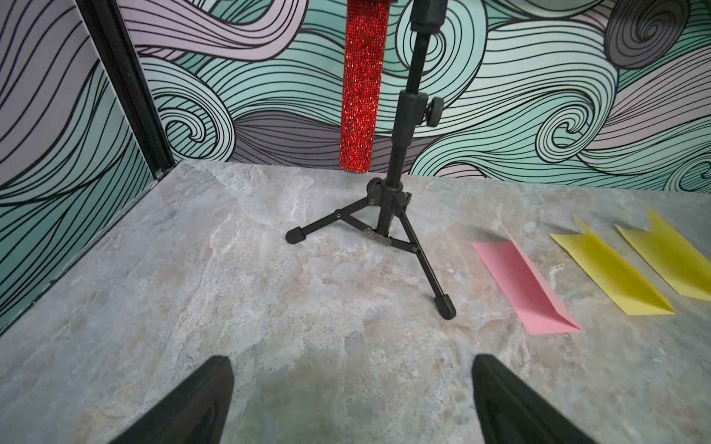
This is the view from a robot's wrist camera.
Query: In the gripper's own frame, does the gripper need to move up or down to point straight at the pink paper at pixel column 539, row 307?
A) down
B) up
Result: A
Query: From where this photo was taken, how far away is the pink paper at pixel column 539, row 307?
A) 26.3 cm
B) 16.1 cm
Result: A
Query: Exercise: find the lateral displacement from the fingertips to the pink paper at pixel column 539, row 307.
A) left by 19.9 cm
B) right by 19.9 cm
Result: B
